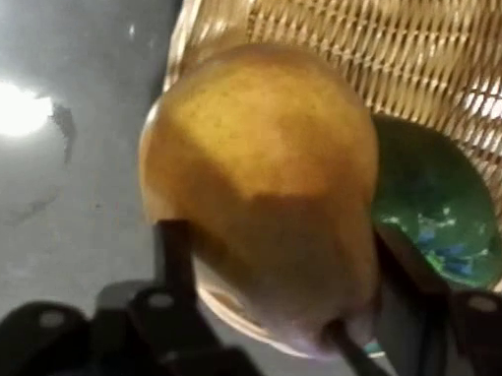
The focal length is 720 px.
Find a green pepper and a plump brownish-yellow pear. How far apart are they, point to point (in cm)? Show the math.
Green pepper: at (436, 195), depth ≈ 23.1 cm
Plump brownish-yellow pear: at (259, 136), depth ≈ 15.6 cm
Gap in the image plane ≈ 6.9 cm
Depth gap = 23.1 - 15.6 = 7.5 cm
Straight-line distance = sqrt(gap in the image plane^2 + depth gap^2) = sqrt(6.9^2 + 7.5^2) = 10.2 cm
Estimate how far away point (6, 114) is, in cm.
31.1
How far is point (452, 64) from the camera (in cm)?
30.3
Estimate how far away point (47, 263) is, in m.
0.336
